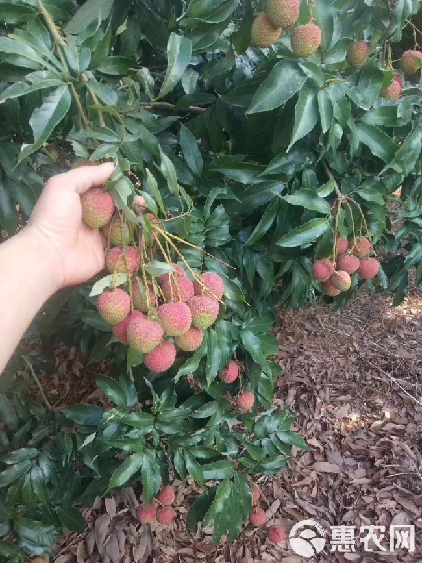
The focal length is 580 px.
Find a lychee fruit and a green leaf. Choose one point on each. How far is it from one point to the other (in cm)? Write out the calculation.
Lychee fruit: pixel (97, 207), depth ~ 47.9 cm
Green leaf: pixel (47, 118), depth ~ 45.4 cm
Gap in the image plane ~ 7.4 cm
Depth gap = 47.9 - 45.4 = 2.5 cm
Straight-line distance = sqrt(gap in the image plane**2 + depth gap**2) = sqrt(7.4**2 + 2.5**2) = 7.8 cm
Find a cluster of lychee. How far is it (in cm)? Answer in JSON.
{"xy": [150, 295], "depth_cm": 49.3}
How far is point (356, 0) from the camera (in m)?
0.60
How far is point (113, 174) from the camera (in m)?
0.46
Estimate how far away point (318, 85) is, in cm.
54.0
